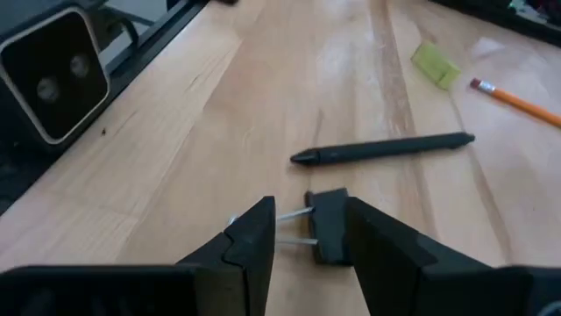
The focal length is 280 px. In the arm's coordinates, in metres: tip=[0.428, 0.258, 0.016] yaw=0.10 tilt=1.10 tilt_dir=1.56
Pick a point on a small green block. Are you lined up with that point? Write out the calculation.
Small green block: at (436, 67)
Going straight down, the gripper lands at: (295, 234)
Error right in the image ≈ 0.135 m
Error up in the image ≈ 0.173 m
Image right, in the arm's axes = (cos(yaw), sin(yaw)) = (cos(0.10), sin(0.10)) = (0.995, 0.100)
Image up, in the arm's axes = (-sin(yaw), cos(yaw)) = (-0.100, 0.995)
Move = error right × image right + error up × image up = 0.135 × (0.995, 0.100) + 0.173 × (-0.100, 0.995) = (0.117, 0.186) m
Target = tip + move = (0.428, 0.258) + (0.117, 0.186) = (0.545, 0.444) m
Length of the move = √(0.117² + 0.186²) = 0.220 m
Lined up (within 0.02 m)? 0.220 ≥ 0.02, so no
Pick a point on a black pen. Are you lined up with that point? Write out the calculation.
Black pen: at (366, 150)
Going straight down, the gripper lands at: (295, 234)
Error right in the image ≈ 0.044 m
Error up in the image ≈ 0.054 m
Image right, in the arm's axes = (cos(yaw), sin(yaw)) = (cos(0.10), sin(0.10)) = (0.995, 0.100)
Image up, in the arm's axes = (-sin(yaw), cos(yaw)) = (-0.100, 0.995)
Move = error right × image right + error up × image up = 0.044 × (0.995, 0.100) + 0.054 × (-0.100, 0.995) = (0.038, 0.058) m
Target = tip + move = (0.428, 0.258) + (0.038, 0.058) = (0.466, 0.316) m
Length of the move = √(0.038² + 0.058²) = 0.069 m
Lined up (within 0.02 m)? 0.069 ≥ 0.02, so no
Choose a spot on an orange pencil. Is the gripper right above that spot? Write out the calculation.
Orange pencil: at (538, 112)
Going straight down, the gripper lands at: (295, 234)
Error right in the image ≈ 0.242 m
Error up in the image ≈ 0.151 m
Image right, in the arm's axes = (cos(yaw), sin(yaw)) = (cos(0.10), sin(0.10)) = (0.995, 0.100)
Image up, in the arm's axes = (-sin(yaw), cos(yaw)) = (-0.100, 0.995)
Move = error right × image right + error up × image up = 0.242 × (0.995, 0.100) + 0.151 × (-0.100, 0.995) = (0.226, 0.174) m
Target = tip + move = (0.428, 0.258) + (0.226, 0.174) = (0.654, 0.432) m
Length of the move = √(0.226² + 0.174²) = 0.285 m
Lined up (within 0.02 m)? 0.285 ≥ 0.02, so no
